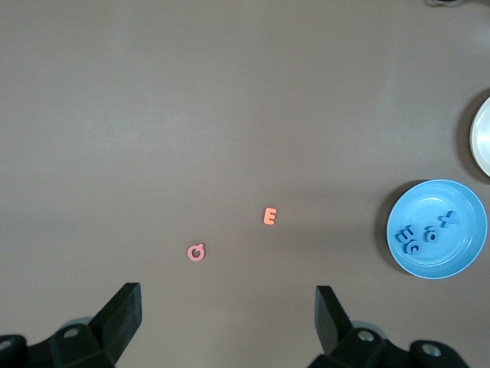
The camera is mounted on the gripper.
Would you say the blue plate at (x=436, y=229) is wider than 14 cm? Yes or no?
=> yes
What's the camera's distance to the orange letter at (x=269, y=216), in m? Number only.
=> 0.582
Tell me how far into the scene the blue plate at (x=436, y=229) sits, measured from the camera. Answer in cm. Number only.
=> 58.9
